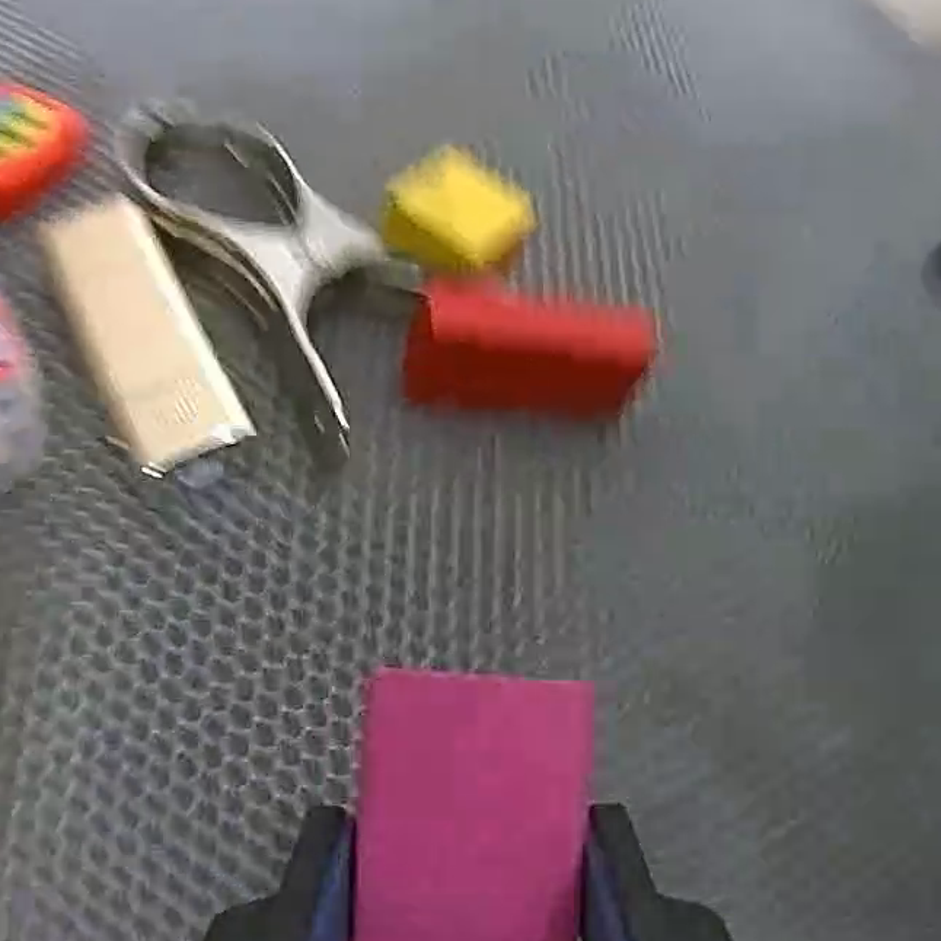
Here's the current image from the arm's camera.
- Do you think the red rectangular block at x=481, y=344 is narrow enough for the gripper fingers if they open to 5.5 cm? Answer yes or no.
- Yes
- Is the magenta rectangular block at x=474, y=778 a place that the red rectangular block at x=481, y=344 reaches by moving closer to the camera or farther from the camera?
- Closer
- To get to the magenta rectangular block at x=474, y=778, does the red rectangular block at x=481, y=344 need to travel up or down in the frame?
- Down
